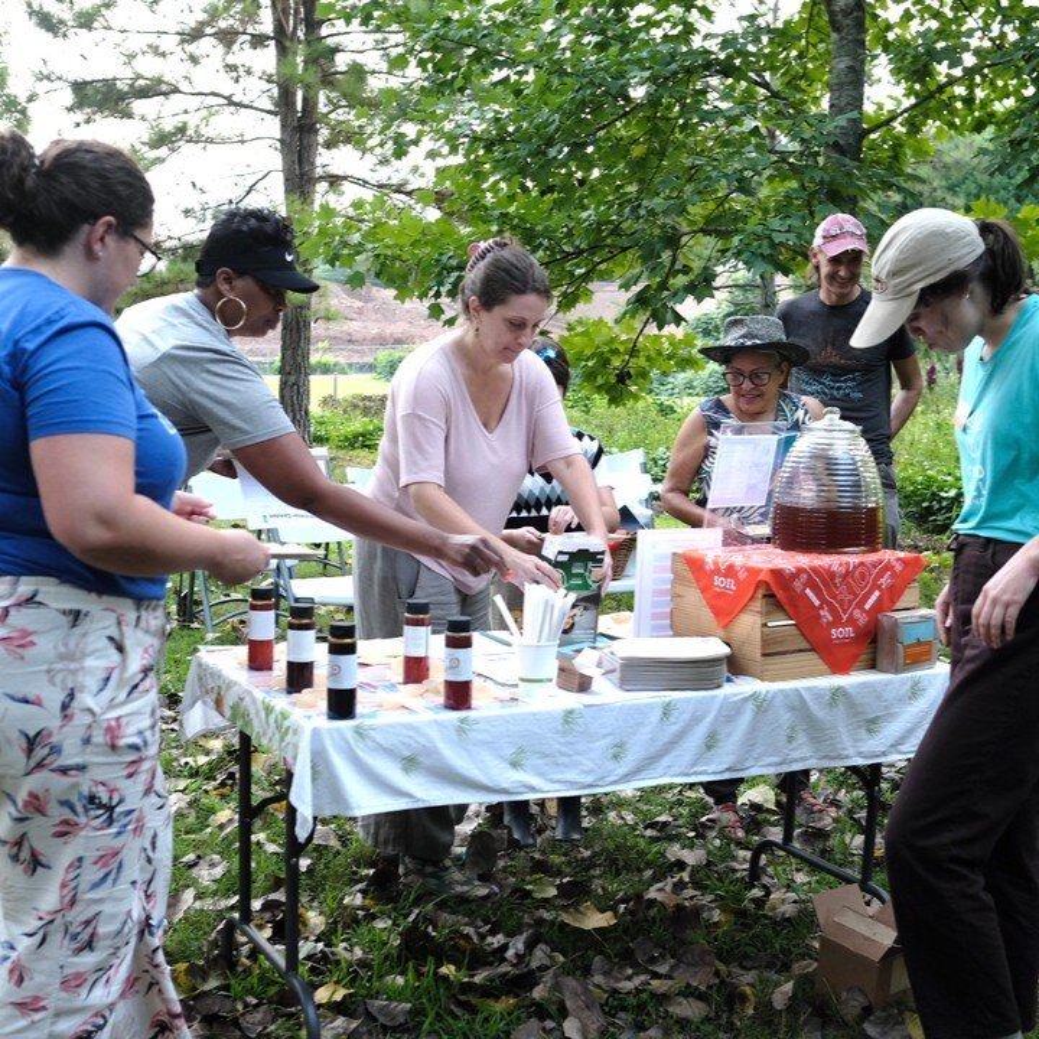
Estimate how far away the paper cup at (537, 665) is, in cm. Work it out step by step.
Opposite edges: (537, 643), (537, 686)
Actual size ≈ 9.5 cm
Size in pixels = 686 − 643 = 43 px
Focal length ≈ 1230 px
Depth = focal length × actual size ÷ size in pixels = 1230 × 9.5 ÷ 43 = 271.7 cm
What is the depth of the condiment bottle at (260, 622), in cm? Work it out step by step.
Opposite edges: (263, 584), (261, 672)
Actual size ≈ 20.1 cm
Size in pixels = √((263 − 261)² + (672 − 584)²) = 88 px
Depth = focal length × actual size ÷ size in pixels = 1230 × 20.1 ÷ 88 = 280.9 cm
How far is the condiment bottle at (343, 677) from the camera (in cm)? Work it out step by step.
Opposite edges: (342, 621), (342, 720)
Actual size ≈ 19.6 cm
Size in pixels = 720 − 621 = 99 px
Depth = focal length × actual size ÷ size in pixels = 1230 × 19.6 ÷ 99 = 243.5 cm
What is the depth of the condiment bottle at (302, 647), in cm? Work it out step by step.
Opposite edges: (300, 601), (299, 693)
Actual size ≈ 19.7 cm
Size in pixels = √((300 − 299)² + (693 − 601)²) = 92 px
Depth = focal length × actual size ÷ size in pixels = 1230 × 19.7 ÷ 92 = 263.4 cm
